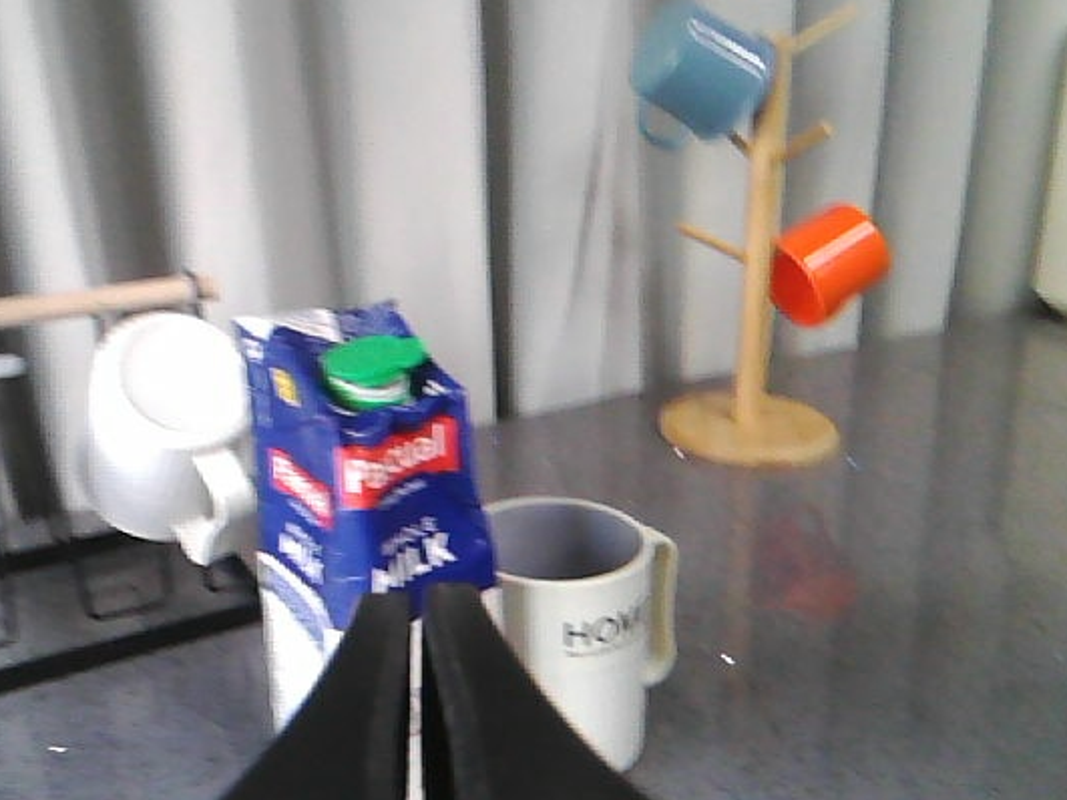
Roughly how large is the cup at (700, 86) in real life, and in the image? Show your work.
Physical span ≈ 9.7 cm
Endpoints: (635, 53), (752, 112)
Apparent span = sqrt((752 - 635)^2 + (112 - 53)^2) = 131 px
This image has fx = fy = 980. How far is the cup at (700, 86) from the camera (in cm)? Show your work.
Depth = focal length * physical span / apparent span = 980 * 9.7 / 131 = 72.6 cm
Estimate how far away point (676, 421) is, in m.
0.77
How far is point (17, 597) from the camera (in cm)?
55.4
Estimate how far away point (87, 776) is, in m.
0.42
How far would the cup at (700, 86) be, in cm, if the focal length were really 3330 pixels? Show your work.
Depth = focal length * physical span / apparent span = 3330 * 9.7 / 131 = 246.6 cm
